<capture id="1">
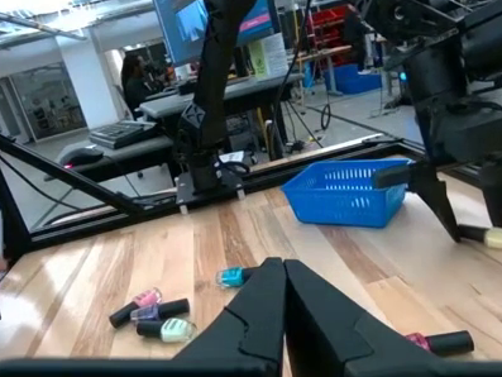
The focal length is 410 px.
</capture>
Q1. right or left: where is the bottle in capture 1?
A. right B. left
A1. A

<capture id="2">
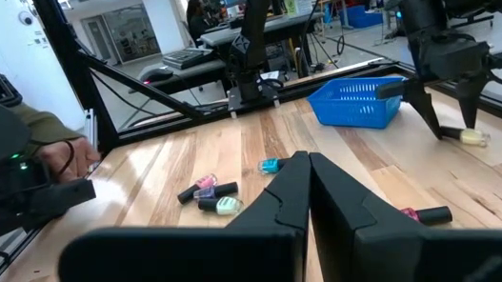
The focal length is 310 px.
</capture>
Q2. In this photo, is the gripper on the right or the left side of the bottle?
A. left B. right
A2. A

